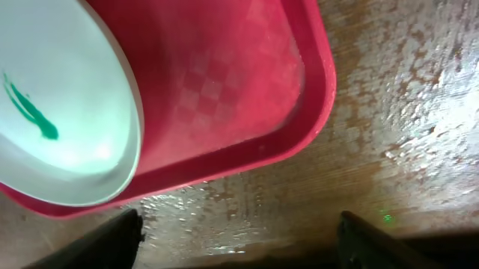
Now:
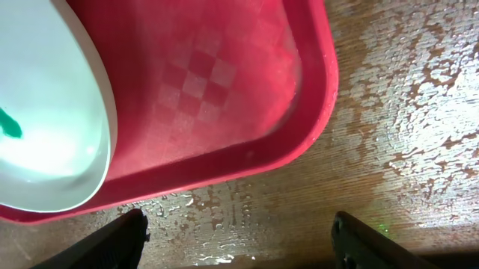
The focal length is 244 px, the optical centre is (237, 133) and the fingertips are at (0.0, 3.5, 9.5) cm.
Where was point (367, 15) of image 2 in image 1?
[359, 25]
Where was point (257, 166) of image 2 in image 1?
[267, 158]
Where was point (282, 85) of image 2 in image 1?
[288, 86]
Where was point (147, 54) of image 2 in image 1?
[171, 63]
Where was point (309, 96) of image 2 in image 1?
[312, 95]
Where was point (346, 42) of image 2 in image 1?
[342, 48]
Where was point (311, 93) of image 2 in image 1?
[313, 92]
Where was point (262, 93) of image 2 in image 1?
[270, 93]
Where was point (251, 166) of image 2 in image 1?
[261, 158]
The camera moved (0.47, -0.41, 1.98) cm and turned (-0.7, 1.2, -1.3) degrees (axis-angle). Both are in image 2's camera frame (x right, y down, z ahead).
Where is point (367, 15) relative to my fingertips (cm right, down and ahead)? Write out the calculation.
Match in image 1: (359, 25)
Lens distortion: small
Without the rotation = (359, 25) rotated by (0.7, -1.2, 1.3) degrees = (356, 25)
Shift in x = 356 − 367 = -11 px
Pixels from centre = 356 − 237 = 119 px
Depth = (focal length × move right − pixels from centre × move ahead) ÷ shift = (244 × 0.47 − 119 × 1.98) ÷ (-11) = (114.68 − 235.62) ÷ (-11) = -120.94 ÷ (-11) = 11.0 cm
Right of the camera = (x − centre x) × depth ÷ focal length = (367 − 237) × 11.0 ÷ 244 = 5.9 cm
Down from the camera = (y − centre y) × depth ÷ focal length = (15 − 133) × 11.0 ÷ 244 = -5.3 cm
Offset = (right, down, depth) − fingertips = (5.9, -5.3, 11.0) − (0.0, 3.5, 9.5) = (5.9, -8.8, 1.5) cm
If I closed now, would that point be between the fingertips? no
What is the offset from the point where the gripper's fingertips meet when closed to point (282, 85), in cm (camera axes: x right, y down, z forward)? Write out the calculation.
Match in image 1: (288, 86)
Lens distortion: small
Without the rotation = (288, 86) rotated by (0.7, -1.2, 1.3) degrees = (284, 84)
Shift in x = 284 − 282 = 2 px, too small to triangulate
Depth ≈ 12.5 cm
Right of the camera = (x − centre x) × depth ÷ focal length = (282 − 237) × 12.5 ÷ 244 = 2.3 cm
Down from the camera = (y − centre y) × depth ÷ focal length = (85 − 133) × 12.5 ÷ 244 = -2.5 cm
Offset = (right, down, depth) − fingertips = (2.3, -2.5, 12.5) − (0.0, 3.5, 9.5) = (2.3, -6.0, 3.0) cm
If I closed now, would that point be between the fingertips? no
